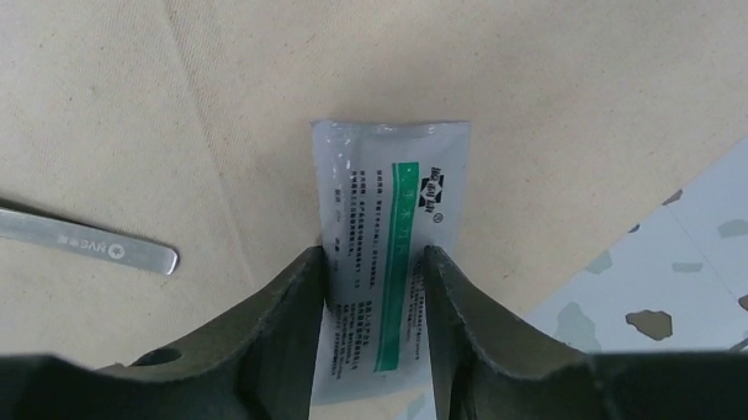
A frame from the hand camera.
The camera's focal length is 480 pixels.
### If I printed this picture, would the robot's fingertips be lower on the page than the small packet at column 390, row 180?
yes

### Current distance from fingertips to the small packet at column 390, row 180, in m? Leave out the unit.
0.025

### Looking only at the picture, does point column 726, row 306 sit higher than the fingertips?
no

